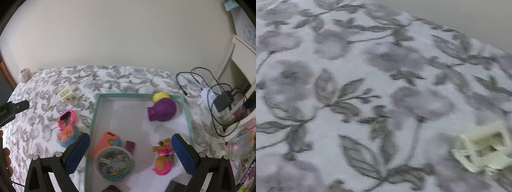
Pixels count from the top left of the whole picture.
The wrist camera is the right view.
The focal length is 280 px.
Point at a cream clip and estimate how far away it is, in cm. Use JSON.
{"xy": [486, 153], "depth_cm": 24.6}
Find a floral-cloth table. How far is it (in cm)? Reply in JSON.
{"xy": [281, 116], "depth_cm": 25.8}
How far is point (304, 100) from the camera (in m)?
0.27
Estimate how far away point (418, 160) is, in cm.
25.8
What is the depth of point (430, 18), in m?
0.41
